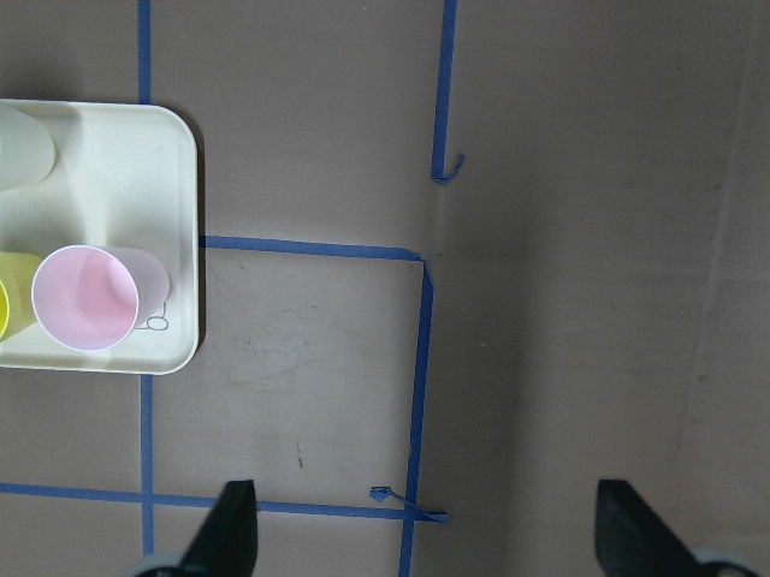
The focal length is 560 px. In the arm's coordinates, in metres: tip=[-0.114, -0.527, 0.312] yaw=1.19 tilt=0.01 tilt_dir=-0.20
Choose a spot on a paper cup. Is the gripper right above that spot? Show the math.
Paper cup: at (94, 293)
Where the gripper would land: (404, 311)
Error right in the picture ≈ -0.253 m
Error up in the picture ≈ 0.025 m
Picture right, in the arm's axes = (cos(yaw), sin(yaw)) = (cos(1.19), sin(1.19)) = (0.372, 0.928)
Picture up, in the arm's axes = (-sin(yaw), cos(yaw)) = (-0.928, 0.372)
Move = error right · picture right + error up · picture up = -0.253 · (0.372, 0.928) + 0.025 · (-0.928, 0.372) = (-0.117, -0.225) m
Target = tip + move = (-0.114, -0.527) + (-0.117, -0.225) = (-0.231, -0.752) m
Length of the move = √((-0.117)² + (-0.225)²) = 0.254 m
Lined up (within 0.02 m)? 0.254 ≥ 0.02, so no
